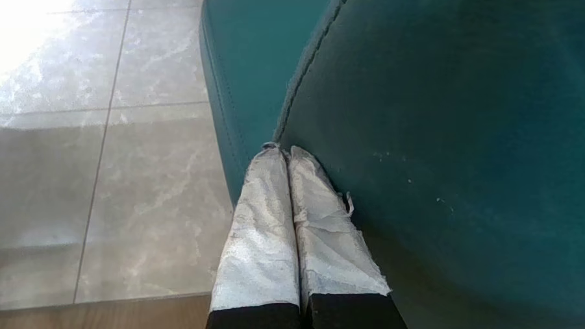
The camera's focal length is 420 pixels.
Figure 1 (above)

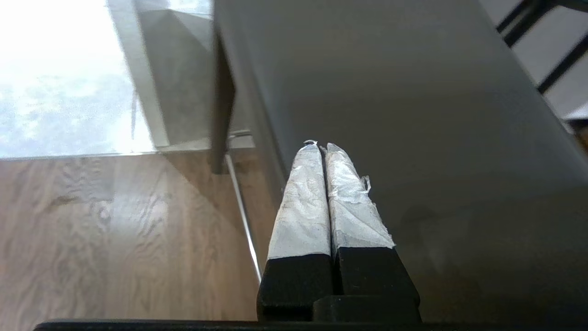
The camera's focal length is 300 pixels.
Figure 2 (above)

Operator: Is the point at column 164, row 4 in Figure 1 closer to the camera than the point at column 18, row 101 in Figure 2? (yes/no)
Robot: No.
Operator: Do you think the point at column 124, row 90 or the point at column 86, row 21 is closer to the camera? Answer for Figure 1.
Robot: point at column 124, row 90
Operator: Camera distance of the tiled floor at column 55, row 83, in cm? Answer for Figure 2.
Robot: 86
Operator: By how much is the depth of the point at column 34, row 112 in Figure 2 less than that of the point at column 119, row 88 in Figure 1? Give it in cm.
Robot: 43
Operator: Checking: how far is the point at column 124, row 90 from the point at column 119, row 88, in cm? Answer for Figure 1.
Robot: 2
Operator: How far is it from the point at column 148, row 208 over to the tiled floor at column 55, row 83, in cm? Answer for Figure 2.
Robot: 49
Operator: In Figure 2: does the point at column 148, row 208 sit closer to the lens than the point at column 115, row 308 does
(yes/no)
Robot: No.
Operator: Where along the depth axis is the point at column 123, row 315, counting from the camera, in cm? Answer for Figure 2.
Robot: 68
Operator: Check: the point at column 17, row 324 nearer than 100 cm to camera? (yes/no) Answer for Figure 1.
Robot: Yes.
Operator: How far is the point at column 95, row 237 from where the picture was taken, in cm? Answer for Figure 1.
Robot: 88
